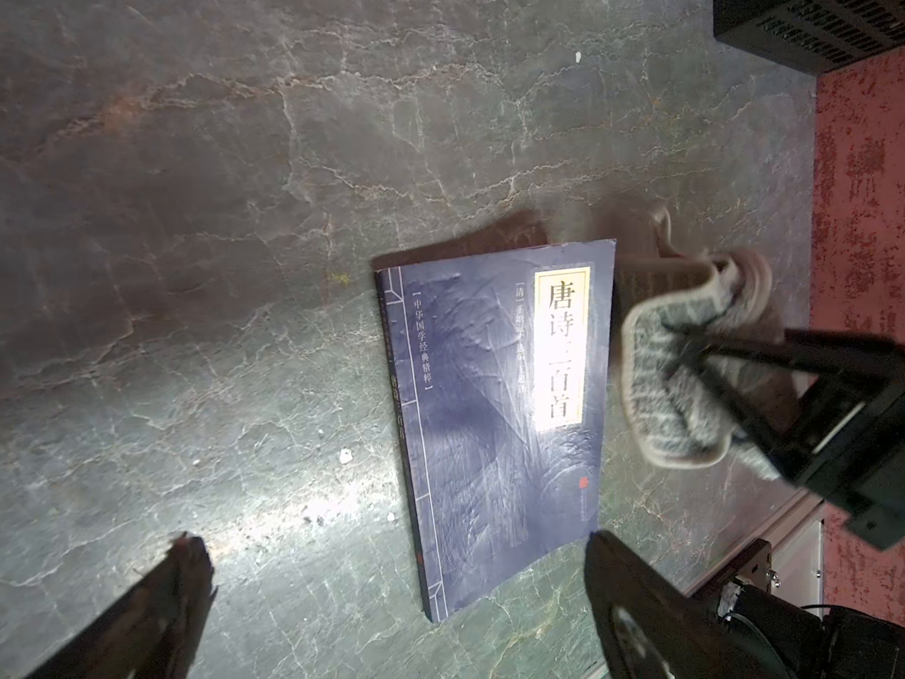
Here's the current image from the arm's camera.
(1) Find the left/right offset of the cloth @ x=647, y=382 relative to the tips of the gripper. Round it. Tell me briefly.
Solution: 6 inches to the right, approximately.
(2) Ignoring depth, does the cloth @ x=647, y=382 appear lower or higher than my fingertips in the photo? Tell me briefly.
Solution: The cloth @ x=647, y=382 is higher in the photo.
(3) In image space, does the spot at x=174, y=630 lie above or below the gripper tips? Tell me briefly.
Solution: In the camera image, the spot at x=174, y=630 is below the gripper tips.
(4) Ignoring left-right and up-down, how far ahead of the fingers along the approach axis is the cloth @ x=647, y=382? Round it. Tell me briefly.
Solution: About 5 inches along the axis.
